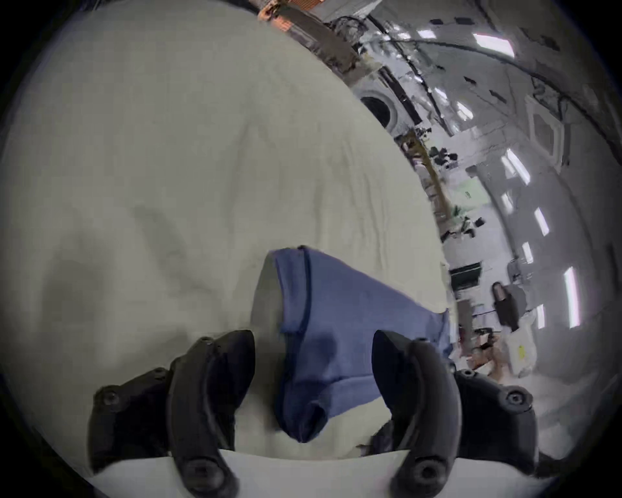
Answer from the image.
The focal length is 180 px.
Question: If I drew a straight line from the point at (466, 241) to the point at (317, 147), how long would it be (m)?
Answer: It's about 5.282 m.

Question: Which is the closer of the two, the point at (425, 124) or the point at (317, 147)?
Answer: the point at (317, 147)

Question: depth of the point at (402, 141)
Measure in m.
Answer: Its depth is about 1.406 m.

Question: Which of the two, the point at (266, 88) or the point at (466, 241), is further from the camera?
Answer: The point at (466, 241), I'd say.

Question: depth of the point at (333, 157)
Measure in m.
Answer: Depth: 0.237 m.

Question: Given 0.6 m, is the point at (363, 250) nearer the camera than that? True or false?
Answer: True.

